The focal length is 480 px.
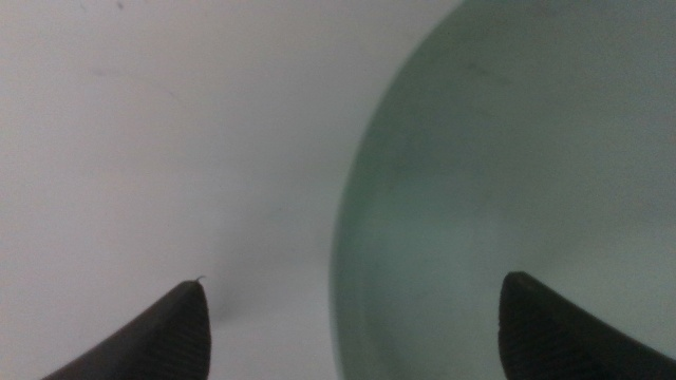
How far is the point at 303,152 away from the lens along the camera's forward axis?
139 mm

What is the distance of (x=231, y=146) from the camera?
0.137 metres

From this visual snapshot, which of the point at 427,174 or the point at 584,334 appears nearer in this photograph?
the point at 584,334

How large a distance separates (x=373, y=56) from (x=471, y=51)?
0.099ft

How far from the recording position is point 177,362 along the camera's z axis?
0.098 metres

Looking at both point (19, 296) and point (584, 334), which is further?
point (19, 296)

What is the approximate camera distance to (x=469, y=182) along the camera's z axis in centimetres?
14.4

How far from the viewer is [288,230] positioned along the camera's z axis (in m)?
0.138

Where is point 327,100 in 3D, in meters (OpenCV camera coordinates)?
(-0.005, -0.027, 0.141)

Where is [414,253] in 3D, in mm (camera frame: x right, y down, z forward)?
(21, 18, 141)

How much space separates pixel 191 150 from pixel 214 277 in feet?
0.120

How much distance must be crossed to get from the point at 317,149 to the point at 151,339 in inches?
2.80

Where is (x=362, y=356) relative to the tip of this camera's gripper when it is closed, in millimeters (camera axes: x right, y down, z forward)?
(2, 19, 21)

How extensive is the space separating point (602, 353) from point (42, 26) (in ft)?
0.512

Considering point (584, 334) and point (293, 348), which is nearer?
point (584, 334)

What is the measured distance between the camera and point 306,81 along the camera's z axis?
141mm

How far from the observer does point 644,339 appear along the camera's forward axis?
5.83 inches

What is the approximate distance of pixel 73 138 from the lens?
133mm

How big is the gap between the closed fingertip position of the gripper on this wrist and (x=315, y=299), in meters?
0.022

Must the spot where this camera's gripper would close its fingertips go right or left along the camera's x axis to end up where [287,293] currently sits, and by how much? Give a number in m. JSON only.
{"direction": "left", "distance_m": 0.020}

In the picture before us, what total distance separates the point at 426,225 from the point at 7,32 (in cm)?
13.0

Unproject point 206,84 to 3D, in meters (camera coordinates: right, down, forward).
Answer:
(-0.039, -0.031, 0.138)

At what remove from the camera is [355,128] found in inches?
5.57

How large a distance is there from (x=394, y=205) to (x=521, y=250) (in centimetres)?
4.1

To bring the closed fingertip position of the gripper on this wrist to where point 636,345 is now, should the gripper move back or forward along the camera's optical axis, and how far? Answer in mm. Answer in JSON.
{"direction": "back", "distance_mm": 37}
